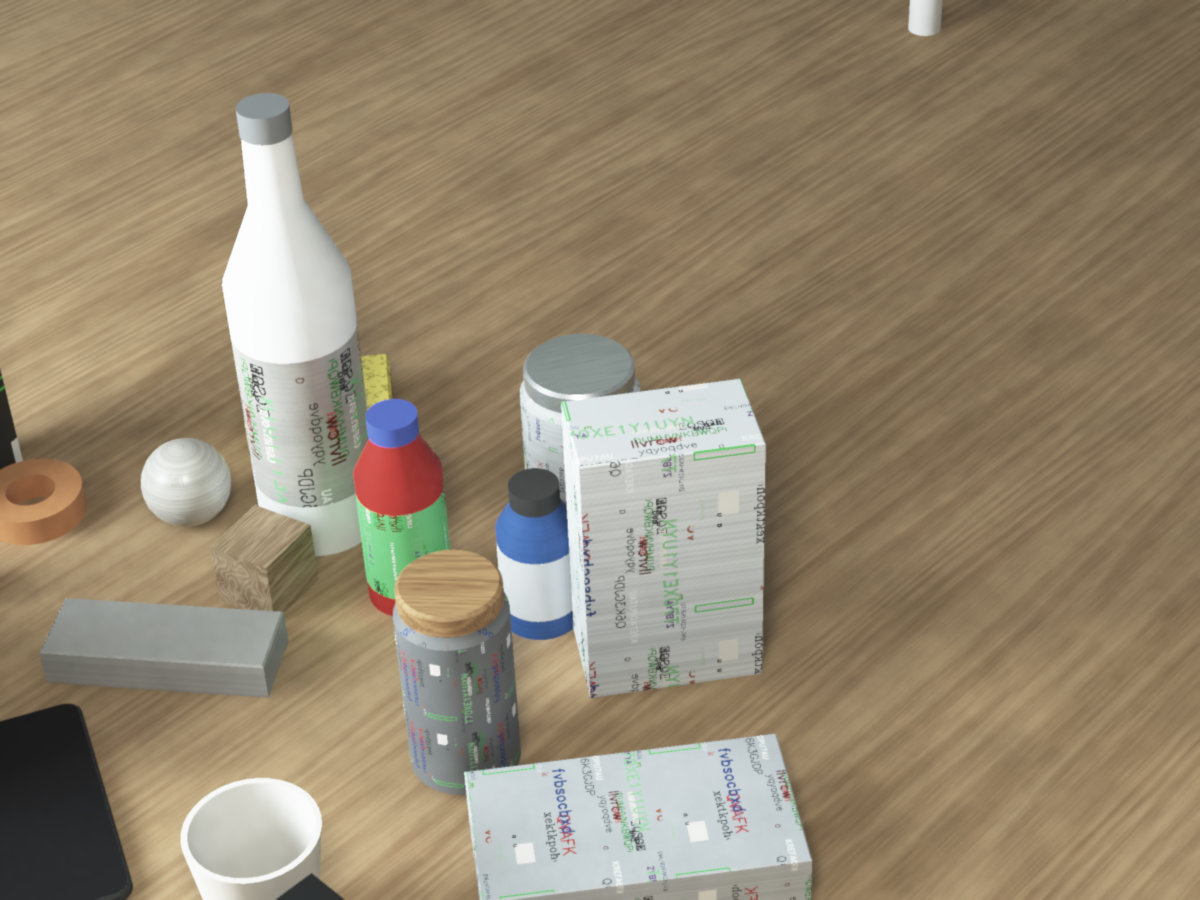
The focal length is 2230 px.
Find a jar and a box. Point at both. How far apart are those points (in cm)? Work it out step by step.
Jar: pixel (456, 668), depth: about 117.4 cm
Box: pixel (665, 536), depth: about 123.2 cm
Gap in the image plane: about 13.1 cm
Depth gap = 123.2 - 117.4 = 5.8 cm
Straight-line distance = sqrt(gap in the image plane^2 + depth gap^2) = sqrt(13.1^2 + 5.8^2) = 14.3 cm
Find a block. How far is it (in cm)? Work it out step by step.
Position in the image: (264, 561)
Edges: (256, 505), (271, 610)
Size in the image = sqrt((271 - 256)^2 + (610 - 505)^2) = 106 px
Physical size: about 6.9 cm
Distance = focal length * physical size / size in the image = 2230 * 6.9 / 106 = 145.2 cm
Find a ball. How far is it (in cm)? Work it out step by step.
Position in the image: (186, 482)
Edges: (154, 451), (216, 513)
Size in the image = sqrt((216 - 154)^2 + (513 - 451)^2) = 88 px
Physical size: about 5.5 cm
Distance = focal length * physical size / size in the image = 2230 * 5.5 / 88 = 139.4 cm
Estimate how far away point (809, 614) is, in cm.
134.9
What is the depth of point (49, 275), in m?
1.68
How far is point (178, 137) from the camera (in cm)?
183.4
